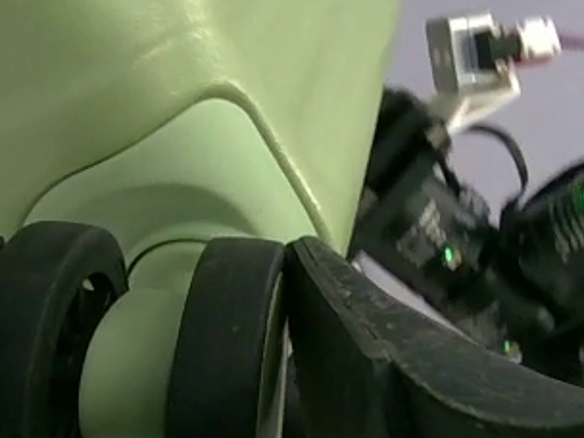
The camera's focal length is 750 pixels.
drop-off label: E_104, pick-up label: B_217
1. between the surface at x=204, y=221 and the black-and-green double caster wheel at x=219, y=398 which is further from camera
surface at x=204, y=221
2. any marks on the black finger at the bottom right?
Yes, its dark surface has pale scuffs and dusty-looking wear.
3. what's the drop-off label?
The drop-off label is E_104.
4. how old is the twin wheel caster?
Can't tell its age from the photo.
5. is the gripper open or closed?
I can't tell for sure, since only one black finger is clearly visible, next to the wheel.
